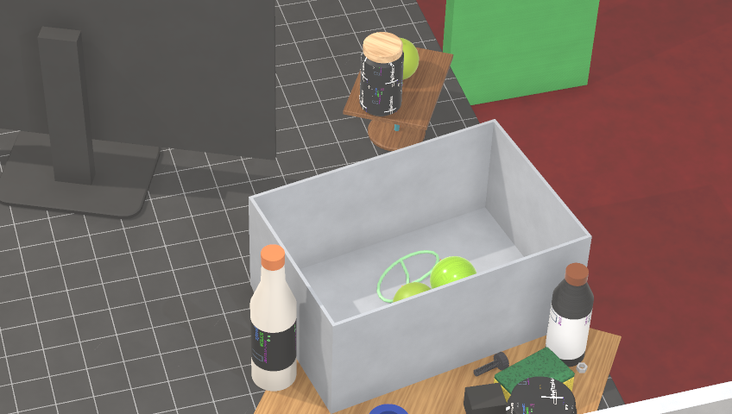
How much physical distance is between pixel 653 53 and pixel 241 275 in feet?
6.892

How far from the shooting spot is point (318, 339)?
2.374 metres

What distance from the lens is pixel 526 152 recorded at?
4181 millimetres

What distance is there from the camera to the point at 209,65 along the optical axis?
2.556m

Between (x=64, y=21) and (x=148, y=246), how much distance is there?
34.5 centimetres

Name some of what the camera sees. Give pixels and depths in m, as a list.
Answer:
- block [484, 399]: 2.397 m

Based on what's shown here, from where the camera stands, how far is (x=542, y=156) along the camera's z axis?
4172 mm

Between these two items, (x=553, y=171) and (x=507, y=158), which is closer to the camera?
(x=507, y=158)

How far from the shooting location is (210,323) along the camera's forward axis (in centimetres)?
253.2

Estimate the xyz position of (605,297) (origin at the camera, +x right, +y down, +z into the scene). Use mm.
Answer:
(502, 191, 3858)

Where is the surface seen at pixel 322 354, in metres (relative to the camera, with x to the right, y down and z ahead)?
(-0.056, 0.191, 2.377)

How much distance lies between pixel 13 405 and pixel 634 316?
1738mm

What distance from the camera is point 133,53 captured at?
2.559 m

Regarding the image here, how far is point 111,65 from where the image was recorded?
2581 millimetres

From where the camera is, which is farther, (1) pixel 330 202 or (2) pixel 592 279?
(2) pixel 592 279

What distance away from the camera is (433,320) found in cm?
239.0

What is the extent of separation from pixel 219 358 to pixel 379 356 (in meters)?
0.238

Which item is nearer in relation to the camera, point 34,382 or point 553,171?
point 34,382
